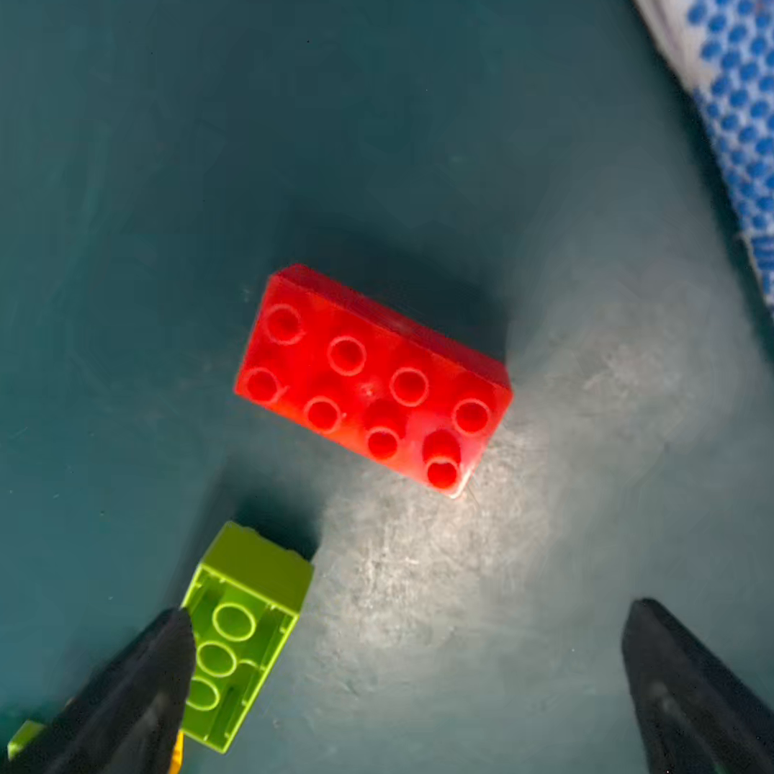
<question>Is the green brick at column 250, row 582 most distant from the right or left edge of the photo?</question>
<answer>right</answer>
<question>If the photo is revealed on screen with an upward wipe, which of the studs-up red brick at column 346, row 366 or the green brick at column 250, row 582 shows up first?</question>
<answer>the green brick</answer>
